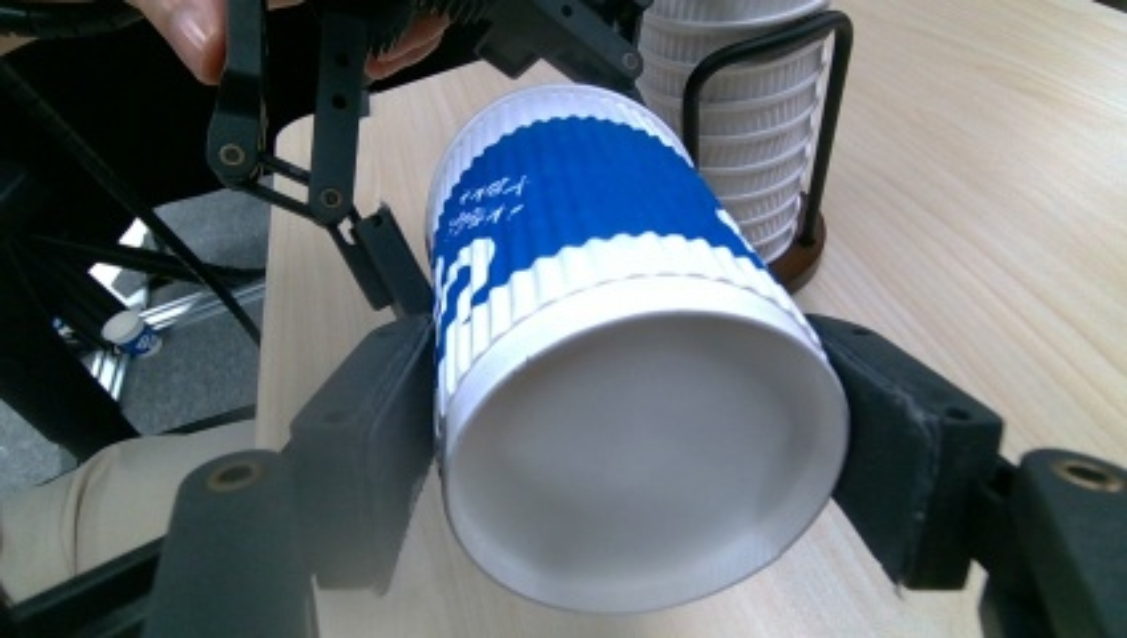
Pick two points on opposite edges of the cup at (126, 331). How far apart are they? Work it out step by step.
Physical size ≈ 11.4 cm
Edges: (112, 317), (150, 355)
Apparent size = √((150 - 112)² + (355 - 317)²) = 54 px
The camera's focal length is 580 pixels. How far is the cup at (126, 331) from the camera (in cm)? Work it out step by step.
Depth = focal length × physical size / apparent size = 580 × 11.4 / 54 = 122.4 cm
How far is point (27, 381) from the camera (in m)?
0.413
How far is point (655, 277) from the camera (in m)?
0.069
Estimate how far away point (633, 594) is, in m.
0.088
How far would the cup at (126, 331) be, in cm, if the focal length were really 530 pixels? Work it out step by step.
Depth = focal length × physical size / apparent size = 530 × 11.4 / 54 = 111.9 cm
